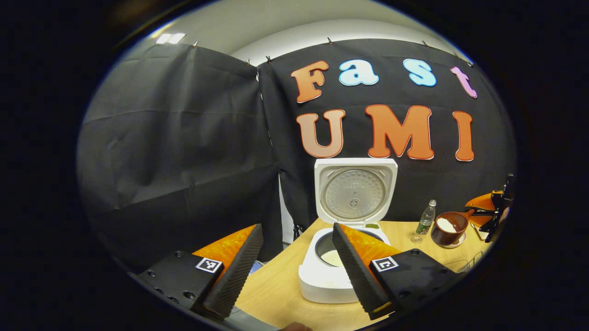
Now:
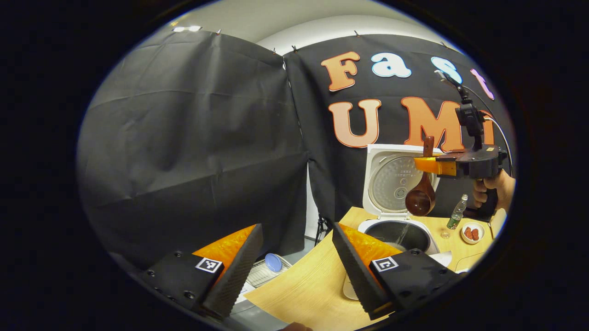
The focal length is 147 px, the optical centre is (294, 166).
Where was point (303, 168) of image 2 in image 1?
[275, 179]
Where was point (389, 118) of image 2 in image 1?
[354, 128]
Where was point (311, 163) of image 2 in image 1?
[282, 173]
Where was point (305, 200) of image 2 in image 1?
[279, 208]
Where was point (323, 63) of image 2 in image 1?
[293, 74]
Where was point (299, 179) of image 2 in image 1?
[270, 189]
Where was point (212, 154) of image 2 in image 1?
[185, 169]
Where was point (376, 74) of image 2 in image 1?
[343, 83]
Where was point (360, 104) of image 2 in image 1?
[325, 115]
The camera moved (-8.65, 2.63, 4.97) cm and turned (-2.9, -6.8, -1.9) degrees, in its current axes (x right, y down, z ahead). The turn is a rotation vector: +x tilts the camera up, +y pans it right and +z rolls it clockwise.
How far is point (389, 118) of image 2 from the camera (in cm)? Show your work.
In image 1: (354, 128)
Lens distortion: too large to triangulate
Depth ≈ 61.7 cm
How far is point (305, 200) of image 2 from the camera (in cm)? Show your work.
In image 1: (279, 208)
Lens distortion: too large to triangulate
Depth ≈ 114.5 cm
